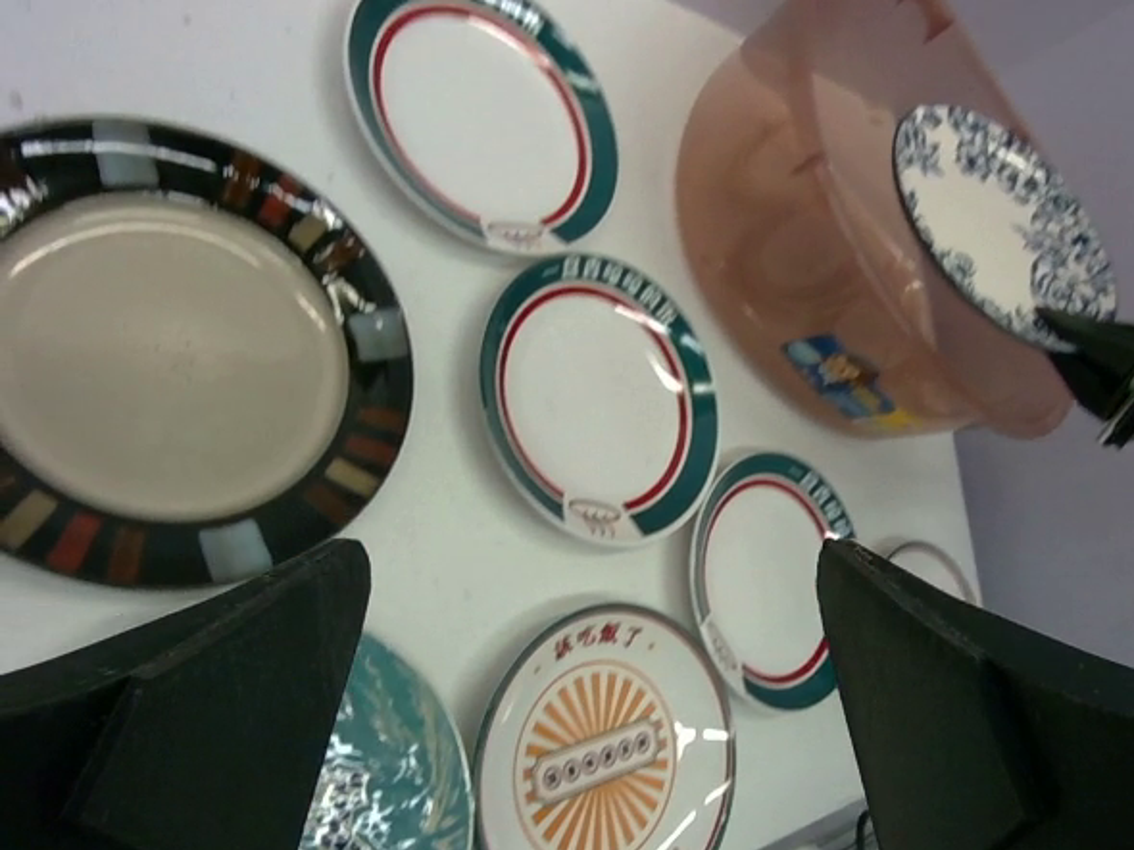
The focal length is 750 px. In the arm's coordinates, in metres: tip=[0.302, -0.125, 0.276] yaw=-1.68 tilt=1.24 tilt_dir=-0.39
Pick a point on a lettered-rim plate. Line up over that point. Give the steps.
Lettered-rim plate: at (514, 239)
Going straight down, the gripper lands at: (257, 624)
Offset right in the picture ≈ 0.122 m
Offset up in the picture ≈ 0.245 m
Picture right, in the arm's axes = (cos(yaw), sin(yaw)) = (cos(-1.68), sin(-1.68)) = (-0.109, -0.994)
Picture up, in the arm's axes = (-sin(yaw), cos(yaw)) = (0.994, -0.109)
Move = offset right * picture right + offset up * picture up = 0.122 * (-0.109, -0.994) + 0.245 * (0.994, -0.109) = (0.230, -0.148) m
Target = tip + move = (0.302, -0.125) + (0.230, -0.148) = (0.532, -0.273) m
Distance to move = sqrt(0.230^2 + (-0.148)^2) = 0.274 m
Lined up to begin with (within 0.02 m)? 0.274 >= 0.02, so no
